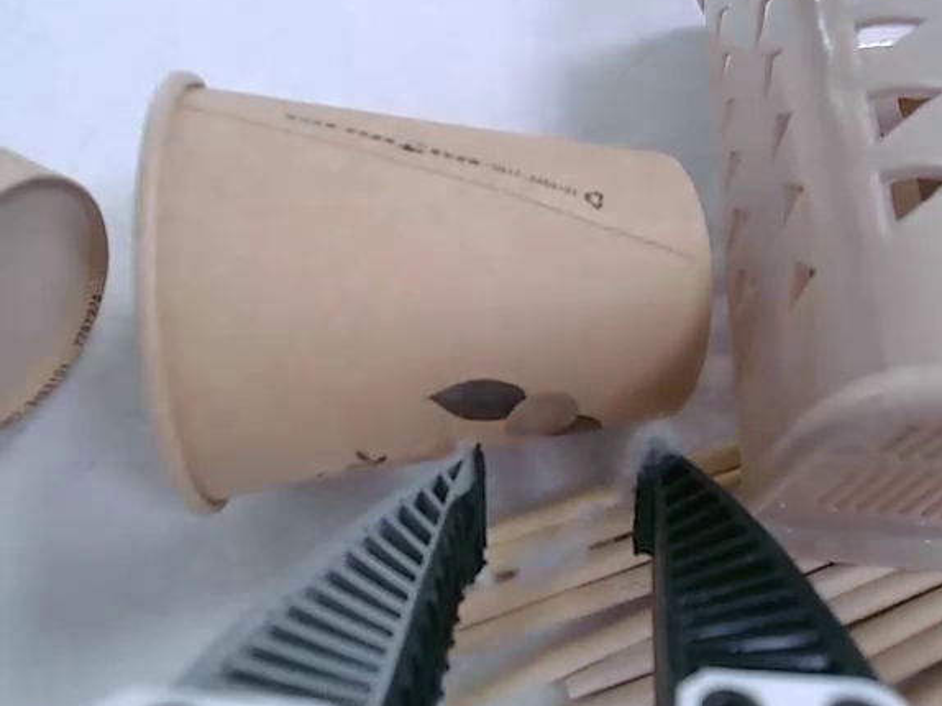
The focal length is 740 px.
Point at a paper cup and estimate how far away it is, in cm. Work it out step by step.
Position in the image: (429, 288)
Opposite edges: (138, 296), (710, 258)
Span in the image = sqrt((710 - 138)^2 + (296 - 258)^2) = 573 px
True span ≈ 8.3 cm
Depth = focal length * true span / span in the image = 740 * 8.3 / 573 = 10.7 cm
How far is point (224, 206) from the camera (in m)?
0.099
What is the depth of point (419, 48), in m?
0.212
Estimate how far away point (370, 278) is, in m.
0.102
